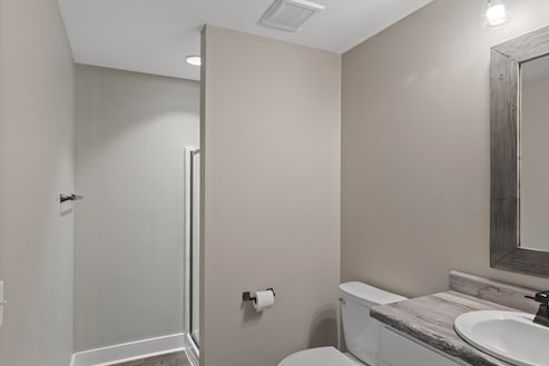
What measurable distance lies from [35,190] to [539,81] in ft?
6.62

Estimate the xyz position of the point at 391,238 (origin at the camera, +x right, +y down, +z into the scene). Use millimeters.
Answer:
(695, 335, 1979)

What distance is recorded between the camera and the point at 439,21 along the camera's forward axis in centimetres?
174

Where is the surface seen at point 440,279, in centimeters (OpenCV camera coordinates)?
(85, 50, 170)

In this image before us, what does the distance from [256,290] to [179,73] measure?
6.05 ft

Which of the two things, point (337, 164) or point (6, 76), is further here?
point (337, 164)

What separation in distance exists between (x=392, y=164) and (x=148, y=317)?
2236mm

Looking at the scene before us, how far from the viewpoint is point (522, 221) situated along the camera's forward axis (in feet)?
4.58

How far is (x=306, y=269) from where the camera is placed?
2247 millimetres

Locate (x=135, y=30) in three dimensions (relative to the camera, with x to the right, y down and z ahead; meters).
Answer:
(-0.85, -0.92, 2.01)

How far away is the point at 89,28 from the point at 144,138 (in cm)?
91

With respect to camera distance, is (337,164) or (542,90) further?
(337,164)

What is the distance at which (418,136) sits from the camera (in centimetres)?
184

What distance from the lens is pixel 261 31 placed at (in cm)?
207

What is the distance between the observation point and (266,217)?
2.11m

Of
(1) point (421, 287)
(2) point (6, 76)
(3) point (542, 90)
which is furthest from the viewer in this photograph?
(1) point (421, 287)

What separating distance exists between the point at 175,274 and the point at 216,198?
1.19 m

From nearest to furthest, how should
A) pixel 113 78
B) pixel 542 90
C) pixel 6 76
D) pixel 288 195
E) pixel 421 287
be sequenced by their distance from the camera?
pixel 6 76 < pixel 542 90 < pixel 421 287 < pixel 288 195 < pixel 113 78

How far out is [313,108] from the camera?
231 centimetres

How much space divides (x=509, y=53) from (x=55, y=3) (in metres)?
2.10

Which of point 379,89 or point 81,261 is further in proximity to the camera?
point 81,261

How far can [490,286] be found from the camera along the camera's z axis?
143 centimetres

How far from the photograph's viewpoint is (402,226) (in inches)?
75.3
